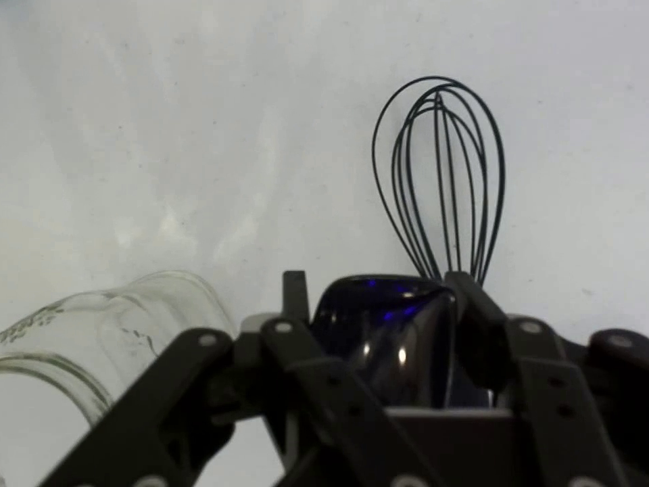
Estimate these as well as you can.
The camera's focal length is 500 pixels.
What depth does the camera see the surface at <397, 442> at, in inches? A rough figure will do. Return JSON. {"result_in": 3}
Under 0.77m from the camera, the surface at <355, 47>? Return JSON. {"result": true}
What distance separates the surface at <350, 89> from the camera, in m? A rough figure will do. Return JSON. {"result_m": 0.32}
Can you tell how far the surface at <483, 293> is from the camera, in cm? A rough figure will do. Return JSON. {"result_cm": 15}
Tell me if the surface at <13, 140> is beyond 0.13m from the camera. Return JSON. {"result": true}
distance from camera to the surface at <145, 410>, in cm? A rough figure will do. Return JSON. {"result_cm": 9}
